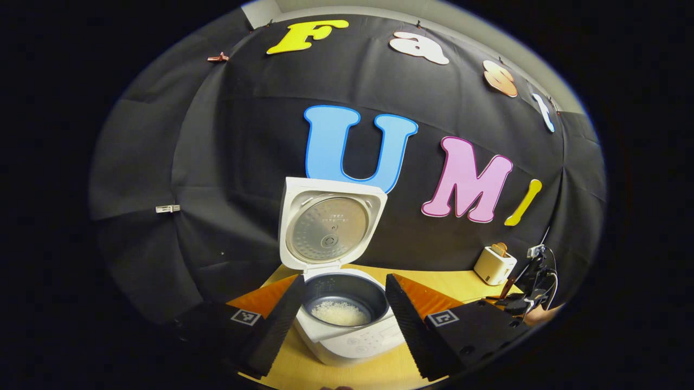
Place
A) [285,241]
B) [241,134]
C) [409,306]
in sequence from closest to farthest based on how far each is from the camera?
[409,306] → [285,241] → [241,134]

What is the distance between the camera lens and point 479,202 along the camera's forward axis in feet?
1.687

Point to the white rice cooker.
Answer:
(352, 338)

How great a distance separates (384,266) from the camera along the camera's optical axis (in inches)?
26.44

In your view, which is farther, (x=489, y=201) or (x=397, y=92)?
(x=489, y=201)

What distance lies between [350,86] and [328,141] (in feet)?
0.678

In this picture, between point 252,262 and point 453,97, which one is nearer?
point 453,97

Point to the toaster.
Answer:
[494,265]

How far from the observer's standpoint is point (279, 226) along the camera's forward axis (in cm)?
32.3

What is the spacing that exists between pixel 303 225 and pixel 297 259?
0.374ft

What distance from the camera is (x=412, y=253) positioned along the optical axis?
631 millimetres

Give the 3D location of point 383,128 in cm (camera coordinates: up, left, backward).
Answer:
(23.2, -10.1, -44.9)

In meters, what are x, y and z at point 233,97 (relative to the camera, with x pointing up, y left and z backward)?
(0.412, 0.403, -0.413)

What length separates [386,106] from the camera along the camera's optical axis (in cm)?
42.8

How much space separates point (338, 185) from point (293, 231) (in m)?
0.140

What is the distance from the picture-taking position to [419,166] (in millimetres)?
488

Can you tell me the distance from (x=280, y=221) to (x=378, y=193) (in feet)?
0.737

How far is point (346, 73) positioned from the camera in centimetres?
39.2

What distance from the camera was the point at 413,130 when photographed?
445 millimetres
